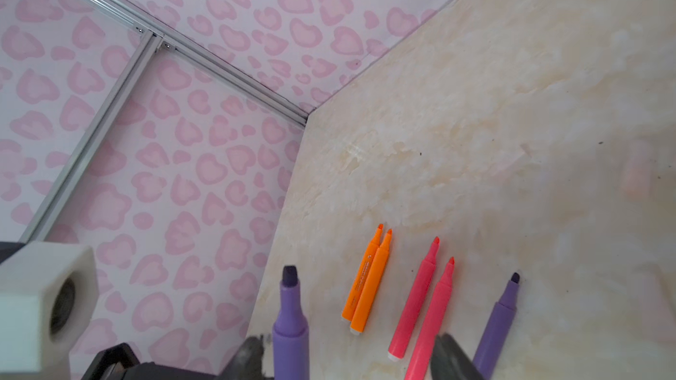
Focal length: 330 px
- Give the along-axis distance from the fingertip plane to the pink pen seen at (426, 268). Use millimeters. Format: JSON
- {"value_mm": 193}
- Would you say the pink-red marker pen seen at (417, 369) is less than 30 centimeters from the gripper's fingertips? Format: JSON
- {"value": true}
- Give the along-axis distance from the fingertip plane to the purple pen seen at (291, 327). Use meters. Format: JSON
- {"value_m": 0.024}
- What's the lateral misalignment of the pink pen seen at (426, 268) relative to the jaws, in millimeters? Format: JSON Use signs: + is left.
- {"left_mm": -87}
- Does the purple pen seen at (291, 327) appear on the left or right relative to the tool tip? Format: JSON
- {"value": "left"}
